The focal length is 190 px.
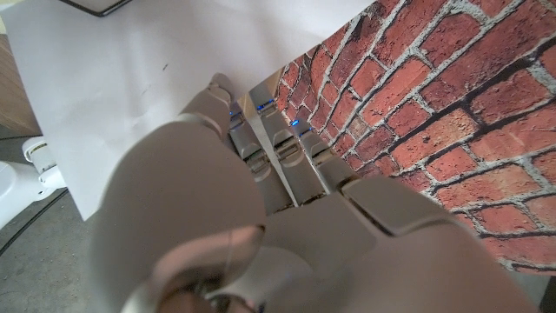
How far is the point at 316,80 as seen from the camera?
2.161 ft

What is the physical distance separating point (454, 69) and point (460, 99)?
0.06 meters

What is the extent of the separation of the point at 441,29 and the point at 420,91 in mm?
111

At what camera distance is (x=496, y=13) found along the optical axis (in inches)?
11.68

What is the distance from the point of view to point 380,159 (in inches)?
23.35

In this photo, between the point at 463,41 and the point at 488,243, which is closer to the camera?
the point at 463,41

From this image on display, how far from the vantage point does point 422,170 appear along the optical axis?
0.50 meters

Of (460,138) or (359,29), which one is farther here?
(359,29)

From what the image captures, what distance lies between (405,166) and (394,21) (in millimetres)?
325

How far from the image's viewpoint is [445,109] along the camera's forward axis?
408 millimetres

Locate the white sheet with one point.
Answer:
[130, 87]

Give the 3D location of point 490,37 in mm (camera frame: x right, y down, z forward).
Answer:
(347, -181, 312)

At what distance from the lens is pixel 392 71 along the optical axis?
452 millimetres

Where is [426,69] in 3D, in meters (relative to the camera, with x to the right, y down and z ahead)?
(0.315, -0.173, 0.402)

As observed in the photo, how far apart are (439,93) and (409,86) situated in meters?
0.06

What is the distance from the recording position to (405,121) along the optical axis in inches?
18.90

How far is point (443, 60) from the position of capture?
1.224ft

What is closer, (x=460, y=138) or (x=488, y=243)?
(x=460, y=138)
